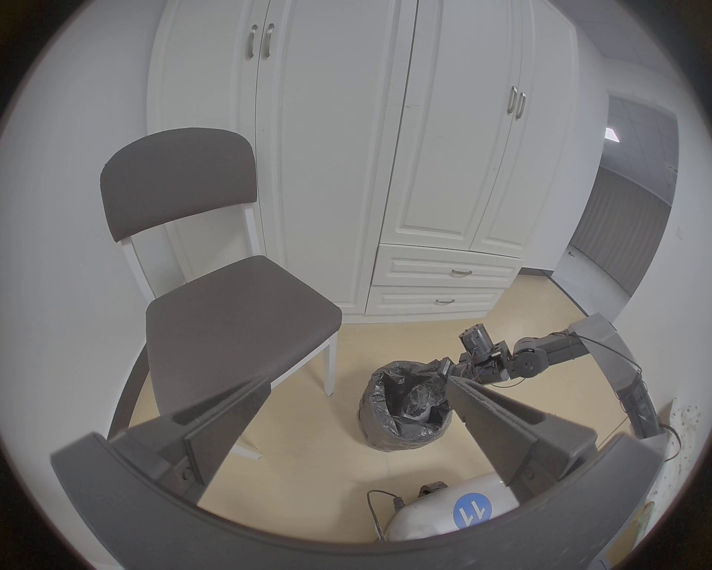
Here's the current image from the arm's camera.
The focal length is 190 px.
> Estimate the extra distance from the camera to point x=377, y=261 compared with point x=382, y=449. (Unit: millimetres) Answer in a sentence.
The depth of point x=377, y=261 exceeds that of point x=382, y=449 by 251 mm.
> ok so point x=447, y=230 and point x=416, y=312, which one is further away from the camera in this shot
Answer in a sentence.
Of point x=447, y=230 and point x=416, y=312, the one farther from the camera is point x=416, y=312.
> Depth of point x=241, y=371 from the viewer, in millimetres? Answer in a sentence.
Point x=241, y=371 lies at roughly 266 mm from the camera.
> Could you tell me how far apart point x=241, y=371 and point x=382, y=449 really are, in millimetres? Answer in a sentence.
A string stretched from point x=241, y=371 to point x=382, y=449 would measure 479 mm.
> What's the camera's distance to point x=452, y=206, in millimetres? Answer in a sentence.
Seen from the camera, point x=452, y=206 lies at a depth of 608 mm.
